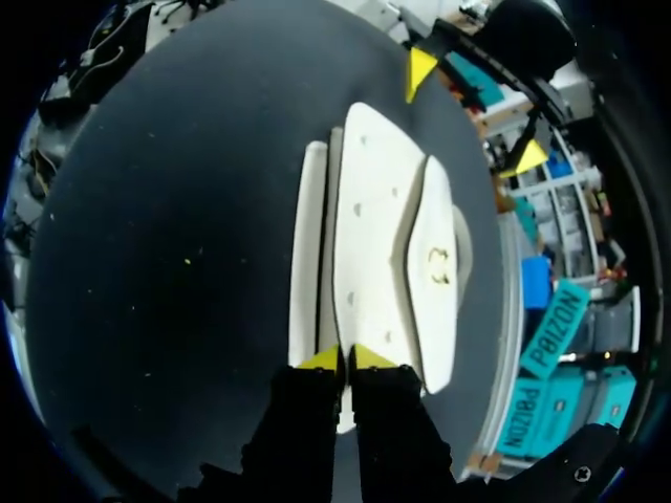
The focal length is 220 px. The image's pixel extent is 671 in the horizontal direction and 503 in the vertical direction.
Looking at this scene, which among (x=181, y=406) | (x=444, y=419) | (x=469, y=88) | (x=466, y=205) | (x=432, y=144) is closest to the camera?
(x=181, y=406)

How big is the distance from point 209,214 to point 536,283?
0.913m

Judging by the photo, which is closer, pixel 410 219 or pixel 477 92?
pixel 410 219

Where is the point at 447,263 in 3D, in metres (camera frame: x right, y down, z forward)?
(0.079, 0.002, 0.163)

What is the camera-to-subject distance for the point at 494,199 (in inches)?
18.30

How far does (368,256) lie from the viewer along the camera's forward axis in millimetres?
120

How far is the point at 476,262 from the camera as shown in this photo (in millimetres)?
321

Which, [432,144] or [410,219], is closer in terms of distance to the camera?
[410,219]

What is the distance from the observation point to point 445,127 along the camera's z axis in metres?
0.348

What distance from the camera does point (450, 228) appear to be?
17.9 centimetres

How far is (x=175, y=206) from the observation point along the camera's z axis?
0.102m

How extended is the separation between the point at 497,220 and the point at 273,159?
1.709 ft

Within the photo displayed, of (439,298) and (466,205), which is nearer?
(439,298)

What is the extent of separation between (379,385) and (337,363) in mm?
23

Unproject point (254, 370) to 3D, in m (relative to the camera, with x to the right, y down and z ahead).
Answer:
(-0.058, 0.069, 0.119)

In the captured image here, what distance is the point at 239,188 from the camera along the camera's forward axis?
0.128 meters

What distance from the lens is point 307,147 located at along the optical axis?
0.162 m

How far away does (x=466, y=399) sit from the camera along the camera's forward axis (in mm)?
276

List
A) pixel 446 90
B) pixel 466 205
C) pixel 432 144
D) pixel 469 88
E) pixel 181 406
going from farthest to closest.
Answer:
pixel 469 88 → pixel 446 90 → pixel 466 205 → pixel 432 144 → pixel 181 406

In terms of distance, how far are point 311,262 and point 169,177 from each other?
0.115 meters

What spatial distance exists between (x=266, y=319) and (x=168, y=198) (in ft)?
0.325

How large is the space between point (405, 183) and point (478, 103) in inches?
54.58

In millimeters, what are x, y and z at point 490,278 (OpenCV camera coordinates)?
(273, 33, 360)
